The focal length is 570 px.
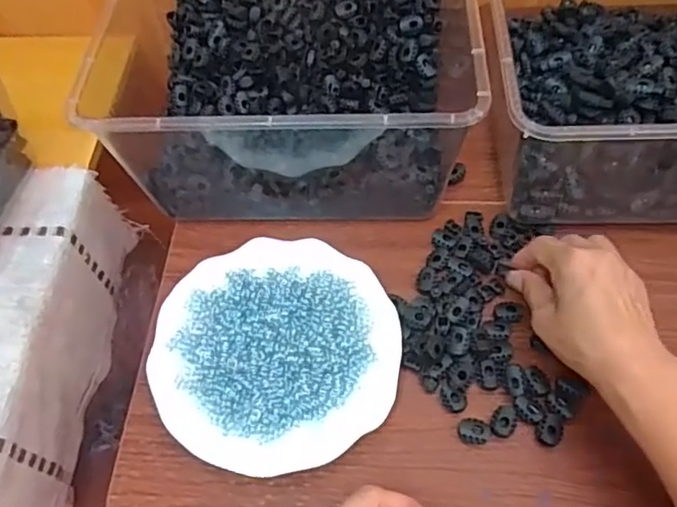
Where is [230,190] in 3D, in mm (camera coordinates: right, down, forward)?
(-91, -53, 482)

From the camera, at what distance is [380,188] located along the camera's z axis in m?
0.47

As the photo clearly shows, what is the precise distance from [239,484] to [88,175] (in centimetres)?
36.2

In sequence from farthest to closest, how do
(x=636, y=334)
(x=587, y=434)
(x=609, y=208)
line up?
1. (x=609, y=208)
2. (x=587, y=434)
3. (x=636, y=334)

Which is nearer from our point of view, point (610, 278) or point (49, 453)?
point (610, 278)

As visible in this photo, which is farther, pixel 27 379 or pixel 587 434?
pixel 27 379

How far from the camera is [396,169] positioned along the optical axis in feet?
1.52

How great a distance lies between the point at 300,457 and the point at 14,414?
0.26m

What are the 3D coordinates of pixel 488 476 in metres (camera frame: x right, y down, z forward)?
(0.104, 0.155, 0.397)

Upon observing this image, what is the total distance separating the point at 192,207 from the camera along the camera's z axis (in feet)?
1.65

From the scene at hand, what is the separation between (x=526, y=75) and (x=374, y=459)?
38.5cm

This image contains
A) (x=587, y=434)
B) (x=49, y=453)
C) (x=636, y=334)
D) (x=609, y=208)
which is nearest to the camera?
(x=636, y=334)

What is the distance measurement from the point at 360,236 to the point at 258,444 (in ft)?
0.66

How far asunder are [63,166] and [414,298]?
400 millimetres

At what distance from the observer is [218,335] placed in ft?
1.44

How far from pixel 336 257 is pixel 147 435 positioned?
19.7 centimetres

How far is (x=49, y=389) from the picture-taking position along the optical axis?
52.5cm

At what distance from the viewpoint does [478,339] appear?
432 mm

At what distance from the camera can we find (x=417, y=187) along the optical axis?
1.544 ft

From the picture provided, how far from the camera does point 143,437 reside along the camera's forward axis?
425 millimetres

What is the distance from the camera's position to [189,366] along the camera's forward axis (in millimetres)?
430

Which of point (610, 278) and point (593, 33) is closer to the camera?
point (610, 278)

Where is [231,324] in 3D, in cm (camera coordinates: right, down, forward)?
(-8.2, 5.4, 44.1)
